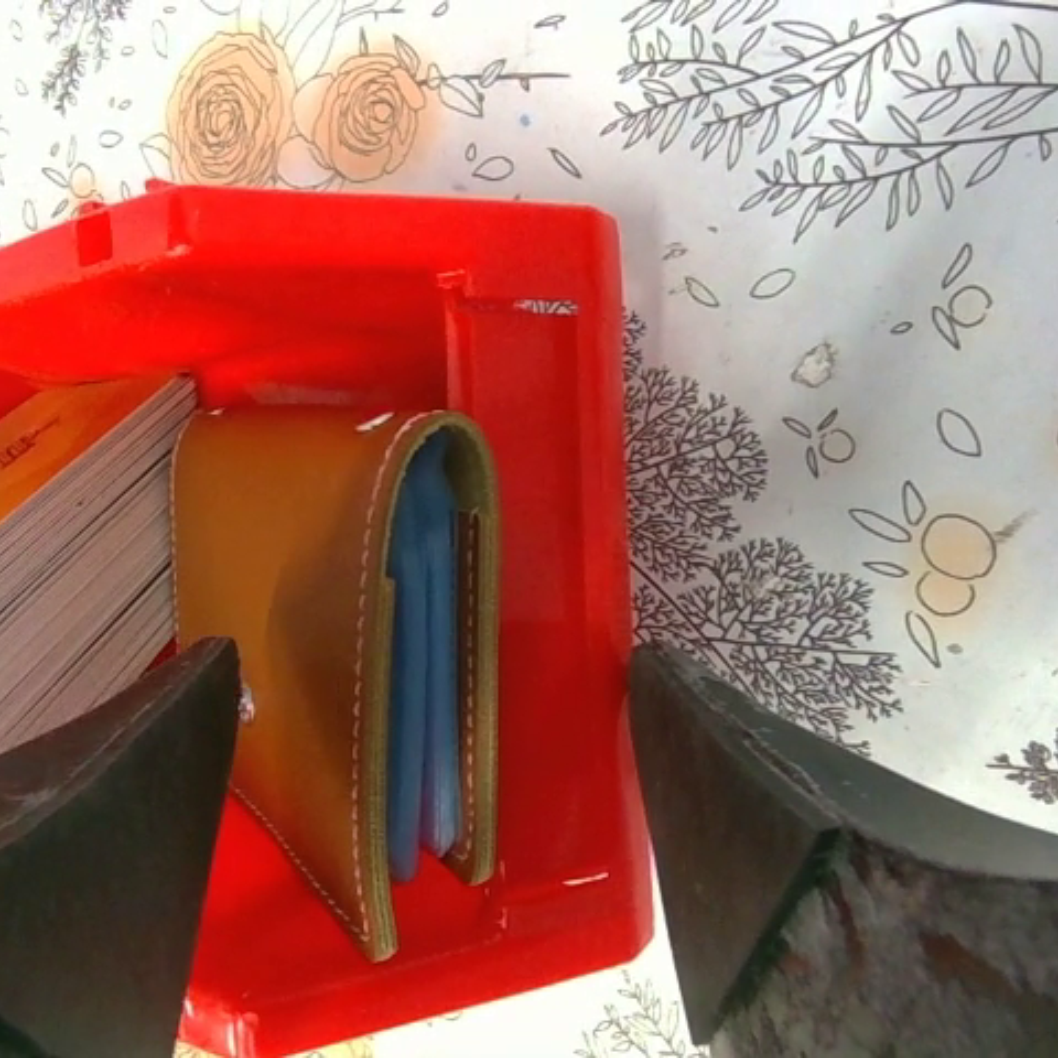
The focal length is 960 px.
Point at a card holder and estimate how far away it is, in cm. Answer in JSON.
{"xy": [333, 501], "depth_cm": 14.0}
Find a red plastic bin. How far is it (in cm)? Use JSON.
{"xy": [384, 303], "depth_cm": 15.5}
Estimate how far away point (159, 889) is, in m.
0.108
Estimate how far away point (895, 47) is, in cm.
14.8
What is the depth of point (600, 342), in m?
0.146
